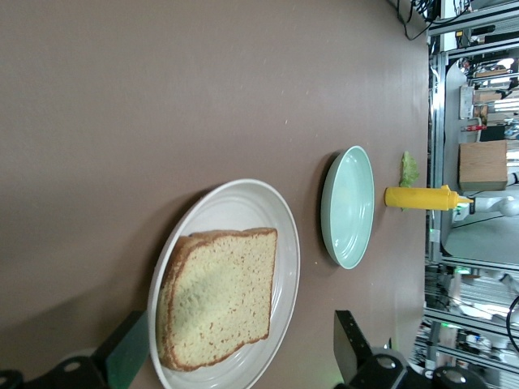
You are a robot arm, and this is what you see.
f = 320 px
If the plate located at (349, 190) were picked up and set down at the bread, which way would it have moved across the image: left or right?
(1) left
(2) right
1

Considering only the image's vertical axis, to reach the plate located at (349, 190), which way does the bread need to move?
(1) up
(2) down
1

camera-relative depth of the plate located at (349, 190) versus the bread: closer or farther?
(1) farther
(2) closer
1

